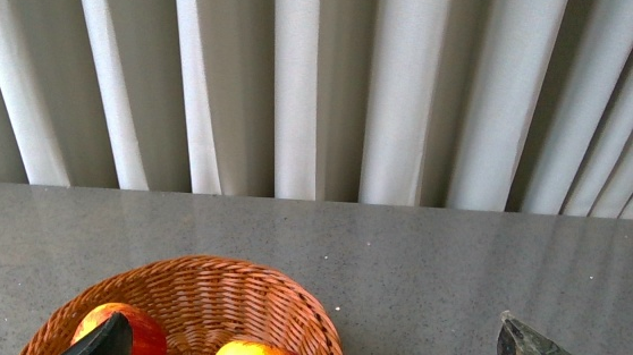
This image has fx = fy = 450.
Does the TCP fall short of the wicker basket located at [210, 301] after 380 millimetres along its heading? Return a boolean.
False
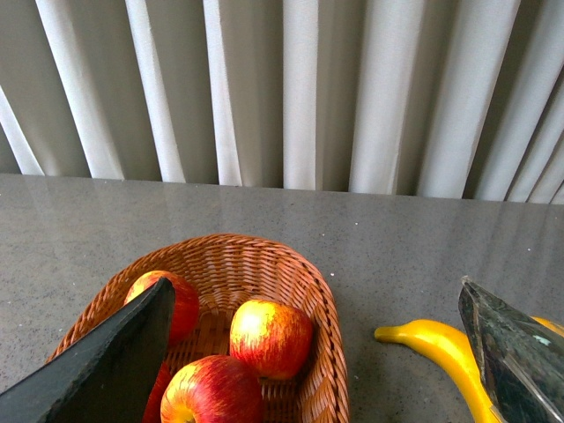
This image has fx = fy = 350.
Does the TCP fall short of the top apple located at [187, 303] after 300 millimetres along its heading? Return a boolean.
False
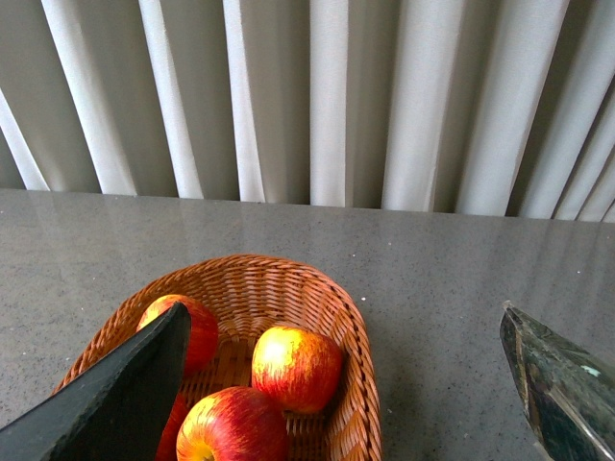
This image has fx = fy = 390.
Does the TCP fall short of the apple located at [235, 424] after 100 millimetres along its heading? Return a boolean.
False
